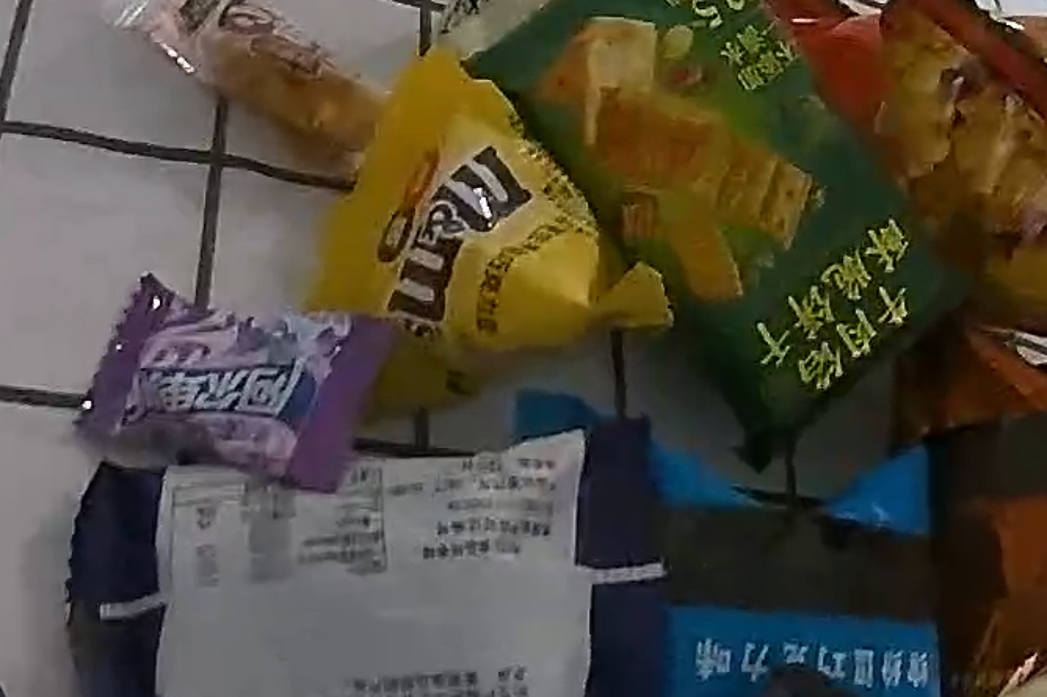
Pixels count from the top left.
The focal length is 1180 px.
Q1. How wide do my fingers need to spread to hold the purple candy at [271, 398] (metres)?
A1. 0.022 metres

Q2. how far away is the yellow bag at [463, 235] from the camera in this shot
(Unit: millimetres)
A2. 165 millimetres

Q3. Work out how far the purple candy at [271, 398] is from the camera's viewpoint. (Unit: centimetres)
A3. 16.4 centimetres

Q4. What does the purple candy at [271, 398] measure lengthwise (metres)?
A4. 0.040 metres

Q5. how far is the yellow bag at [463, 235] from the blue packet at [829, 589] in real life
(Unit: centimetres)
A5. 7.3 centimetres

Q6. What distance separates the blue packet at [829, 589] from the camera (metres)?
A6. 0.158 metres

